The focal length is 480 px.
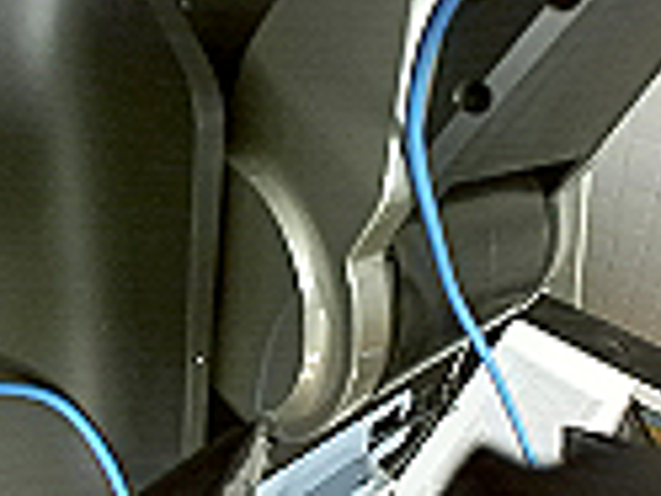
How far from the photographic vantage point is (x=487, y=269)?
0.628 feet

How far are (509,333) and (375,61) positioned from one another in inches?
32.14

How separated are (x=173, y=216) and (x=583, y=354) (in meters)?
0.809

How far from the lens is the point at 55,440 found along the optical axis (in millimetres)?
181

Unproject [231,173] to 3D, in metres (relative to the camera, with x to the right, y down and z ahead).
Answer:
(-0.033, -0.025, 0.158)

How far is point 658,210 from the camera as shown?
1142 mm

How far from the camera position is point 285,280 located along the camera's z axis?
0.495 feet

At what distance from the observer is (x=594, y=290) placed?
1.561 meters

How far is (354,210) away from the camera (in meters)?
0.136

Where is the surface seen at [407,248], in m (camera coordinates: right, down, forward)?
(0.025, 0.000, 0.155)

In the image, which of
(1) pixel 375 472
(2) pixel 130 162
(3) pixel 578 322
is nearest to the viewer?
(2) pixel 130 162

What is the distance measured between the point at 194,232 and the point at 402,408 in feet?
0.907

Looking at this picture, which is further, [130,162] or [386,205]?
[130,162]

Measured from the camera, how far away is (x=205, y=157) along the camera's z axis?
148mm

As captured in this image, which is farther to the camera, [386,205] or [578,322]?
[578,322]

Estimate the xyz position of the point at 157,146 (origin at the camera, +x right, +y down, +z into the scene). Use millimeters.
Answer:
(-55, -32, 152)

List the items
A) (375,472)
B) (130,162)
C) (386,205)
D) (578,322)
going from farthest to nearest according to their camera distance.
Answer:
(578,322) > (375,472) > (130,162) > (386,205)

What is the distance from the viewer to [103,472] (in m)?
0.200

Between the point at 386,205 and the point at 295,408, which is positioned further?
the point at 295,408

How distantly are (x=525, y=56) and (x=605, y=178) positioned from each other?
1.229 m

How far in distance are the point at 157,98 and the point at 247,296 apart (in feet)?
0.231

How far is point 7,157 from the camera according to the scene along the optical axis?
147mm

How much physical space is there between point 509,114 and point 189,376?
5.60 inches
